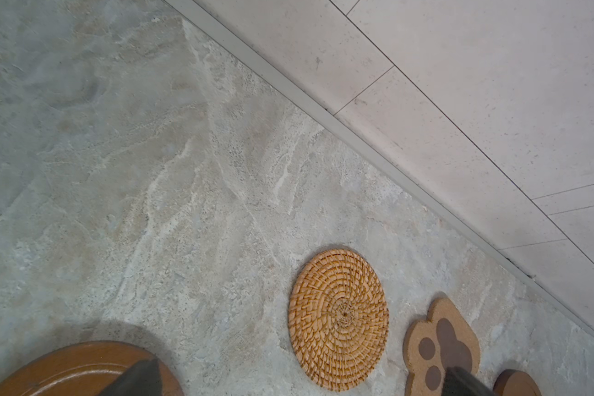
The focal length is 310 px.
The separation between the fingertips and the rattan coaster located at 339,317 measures 18 centimetres.
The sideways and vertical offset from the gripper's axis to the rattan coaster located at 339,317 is 3 centimetres to the right and 12 centimetres down.
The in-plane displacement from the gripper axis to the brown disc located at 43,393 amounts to 13 centimetres to the left and 6 centimetres down.
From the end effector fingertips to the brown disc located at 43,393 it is 15 centimetres.
